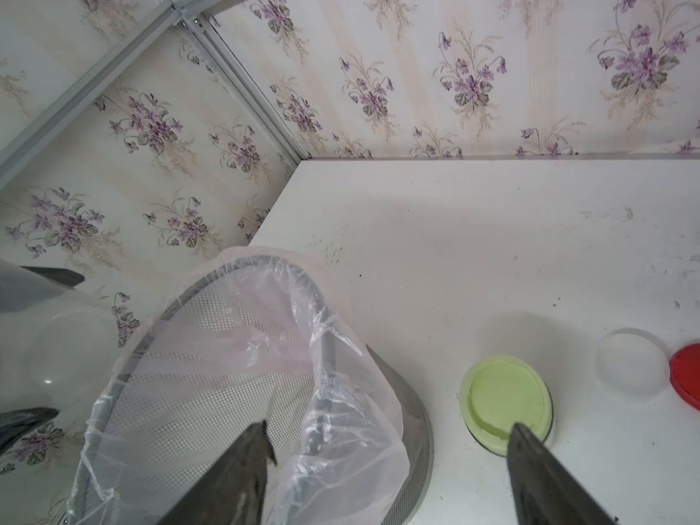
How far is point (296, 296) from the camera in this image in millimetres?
247

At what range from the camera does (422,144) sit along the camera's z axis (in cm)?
68.9

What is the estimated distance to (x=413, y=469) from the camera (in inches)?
13.49

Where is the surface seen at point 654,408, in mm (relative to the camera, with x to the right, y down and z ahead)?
(316, 142, 300)

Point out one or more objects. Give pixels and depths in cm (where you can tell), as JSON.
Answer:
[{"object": "white lid", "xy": [632, 362], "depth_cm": 31.9}, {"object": "grey mesh bin", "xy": [411, 420]}, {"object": "green-lidded jar", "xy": [505, 401], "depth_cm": 28.7}]

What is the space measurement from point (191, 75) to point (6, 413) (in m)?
0.719

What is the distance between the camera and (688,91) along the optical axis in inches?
14.98

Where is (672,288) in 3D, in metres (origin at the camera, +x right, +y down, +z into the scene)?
(0.381, 0.029, 0.338)

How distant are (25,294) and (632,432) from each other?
500 mm

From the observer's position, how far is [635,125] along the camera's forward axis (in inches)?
17.56

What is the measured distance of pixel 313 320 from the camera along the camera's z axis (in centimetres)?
22.6

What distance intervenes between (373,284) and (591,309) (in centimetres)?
32.5

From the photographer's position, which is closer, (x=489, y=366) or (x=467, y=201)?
(x=489, y=366)

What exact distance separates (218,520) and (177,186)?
30.49 inches

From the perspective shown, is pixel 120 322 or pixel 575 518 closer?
pixel 575 518

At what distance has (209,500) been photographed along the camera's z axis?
7.6cm

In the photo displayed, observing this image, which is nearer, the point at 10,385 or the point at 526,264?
the point at 10,385

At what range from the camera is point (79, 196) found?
24.84 inches
